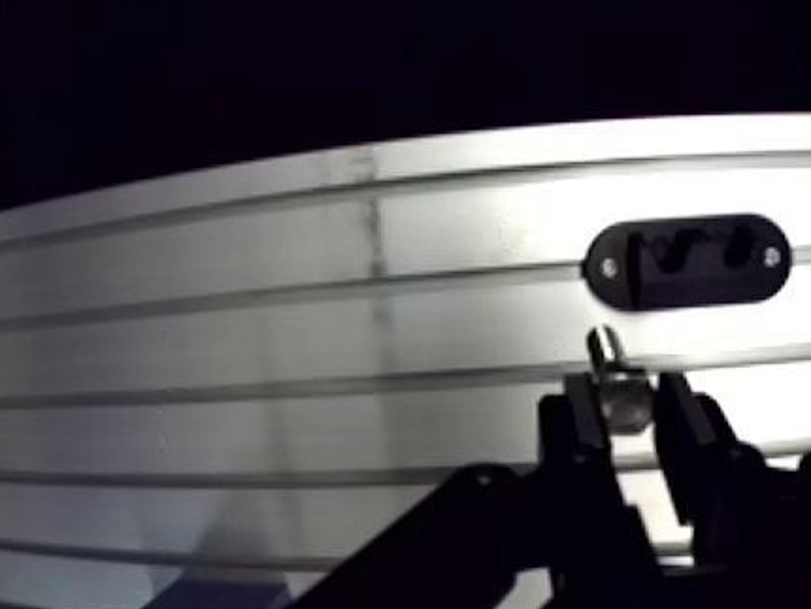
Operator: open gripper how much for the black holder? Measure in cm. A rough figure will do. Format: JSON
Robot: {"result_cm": 4}
